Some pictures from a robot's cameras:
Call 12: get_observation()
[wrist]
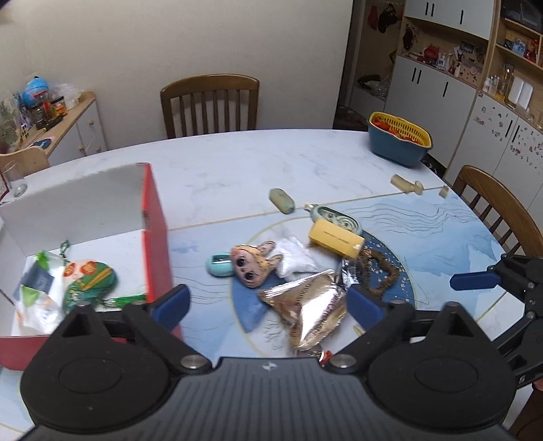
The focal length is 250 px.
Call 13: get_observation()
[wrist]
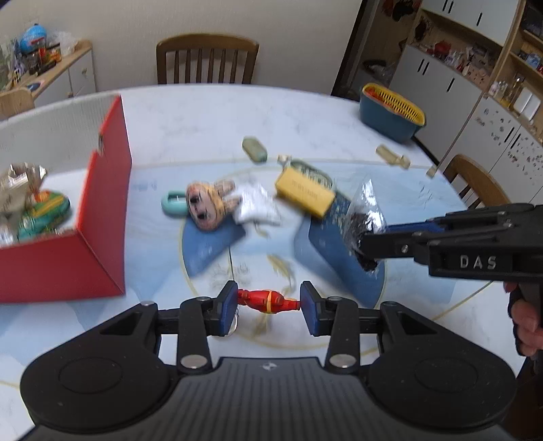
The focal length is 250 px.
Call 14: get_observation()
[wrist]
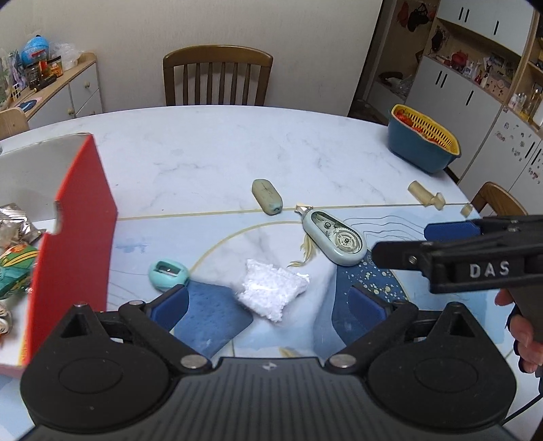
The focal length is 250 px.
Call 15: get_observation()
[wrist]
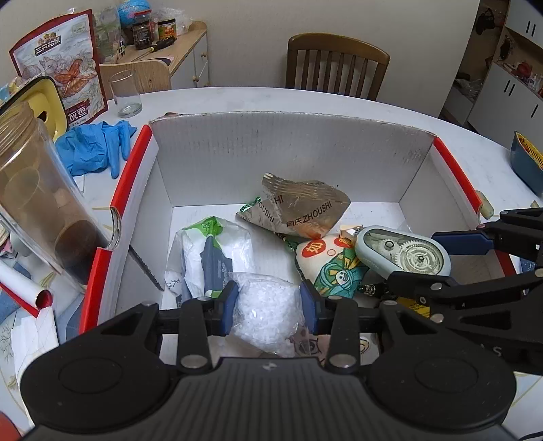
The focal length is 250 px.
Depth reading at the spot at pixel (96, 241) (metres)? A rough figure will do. 0.18 m
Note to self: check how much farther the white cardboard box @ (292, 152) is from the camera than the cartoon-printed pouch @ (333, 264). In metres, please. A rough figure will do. 0.04 m
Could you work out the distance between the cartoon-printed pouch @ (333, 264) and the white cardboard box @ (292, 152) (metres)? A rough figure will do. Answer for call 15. 0.11 m
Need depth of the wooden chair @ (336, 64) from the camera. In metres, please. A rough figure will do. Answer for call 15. 0.93 m
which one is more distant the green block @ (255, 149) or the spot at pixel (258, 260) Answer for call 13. the green block @ (255, 149)
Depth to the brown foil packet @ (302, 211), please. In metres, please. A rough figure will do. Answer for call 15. 0.20 m
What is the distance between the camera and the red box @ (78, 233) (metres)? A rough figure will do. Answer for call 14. 0.16 m
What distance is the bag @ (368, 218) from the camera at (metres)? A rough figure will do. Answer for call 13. 0.19 m
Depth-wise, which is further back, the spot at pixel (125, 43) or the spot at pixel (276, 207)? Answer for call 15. the spot at pixel (125, 43)
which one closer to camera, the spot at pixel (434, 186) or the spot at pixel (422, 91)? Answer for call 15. the spot at pixel (434, 186)
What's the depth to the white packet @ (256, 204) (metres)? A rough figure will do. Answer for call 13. 0.29 m
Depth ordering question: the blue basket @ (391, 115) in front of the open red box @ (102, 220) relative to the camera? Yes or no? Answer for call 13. no
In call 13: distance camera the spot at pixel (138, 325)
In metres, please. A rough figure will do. 0.08 m
